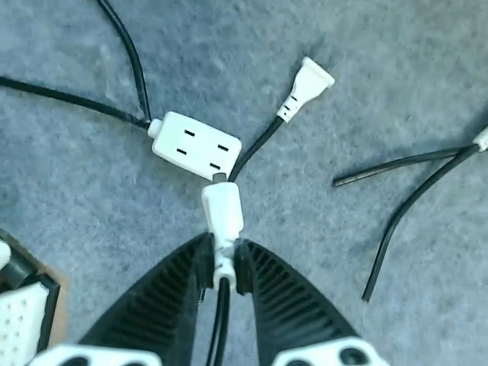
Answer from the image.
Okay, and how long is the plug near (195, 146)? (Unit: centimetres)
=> 5.9 cm
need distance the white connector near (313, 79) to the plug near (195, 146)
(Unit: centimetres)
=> 8.3 cm
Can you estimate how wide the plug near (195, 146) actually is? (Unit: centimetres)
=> 3.0 cm
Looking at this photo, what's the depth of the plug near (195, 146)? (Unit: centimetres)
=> 20.8 cm
